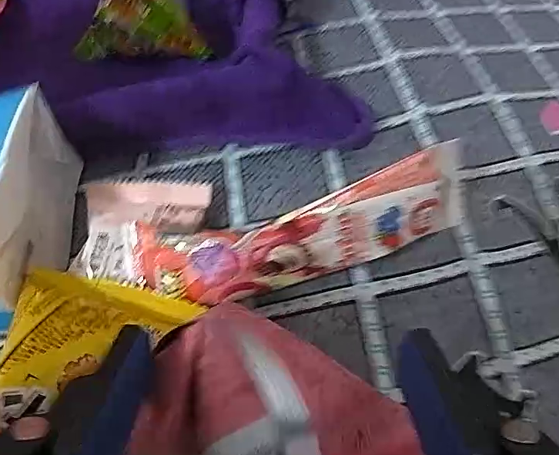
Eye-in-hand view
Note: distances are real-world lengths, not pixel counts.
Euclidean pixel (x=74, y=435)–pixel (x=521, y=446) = 0.079 metres.
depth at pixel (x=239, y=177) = 0.202 metres.
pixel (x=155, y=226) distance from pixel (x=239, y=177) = 0.046 metres.
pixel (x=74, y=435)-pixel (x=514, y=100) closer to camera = Pixel (x=74, y=435).
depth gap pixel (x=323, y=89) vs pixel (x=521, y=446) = 0.129 metres.
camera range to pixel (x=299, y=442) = 0.100 metres.
